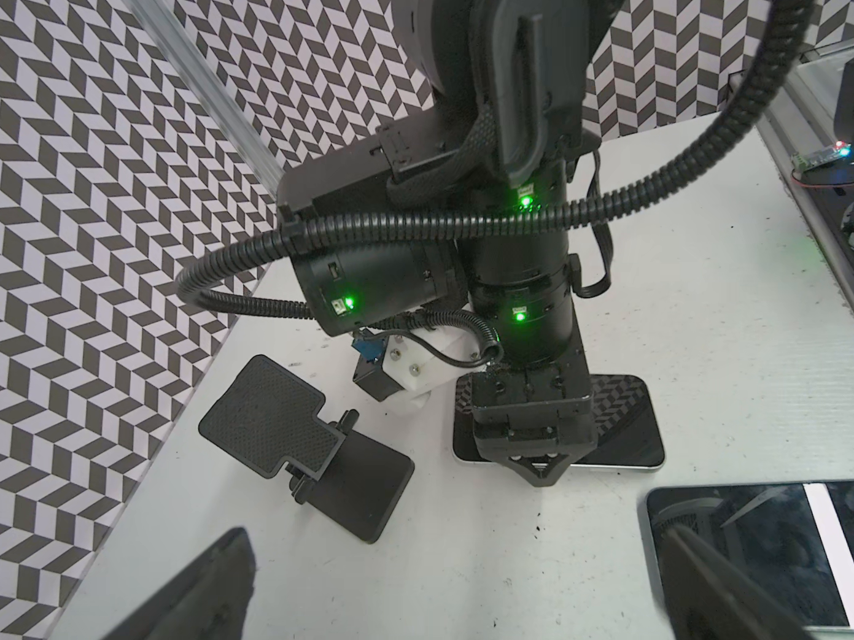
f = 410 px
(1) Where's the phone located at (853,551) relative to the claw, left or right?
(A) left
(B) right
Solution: B
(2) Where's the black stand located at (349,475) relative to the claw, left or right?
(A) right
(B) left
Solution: B
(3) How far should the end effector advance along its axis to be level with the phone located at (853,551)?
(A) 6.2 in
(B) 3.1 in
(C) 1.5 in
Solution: B
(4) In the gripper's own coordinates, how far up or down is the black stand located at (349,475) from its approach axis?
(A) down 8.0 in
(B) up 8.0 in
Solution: A
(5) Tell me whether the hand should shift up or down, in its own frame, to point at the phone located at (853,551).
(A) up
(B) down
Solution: B
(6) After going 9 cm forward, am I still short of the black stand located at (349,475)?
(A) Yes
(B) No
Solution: A
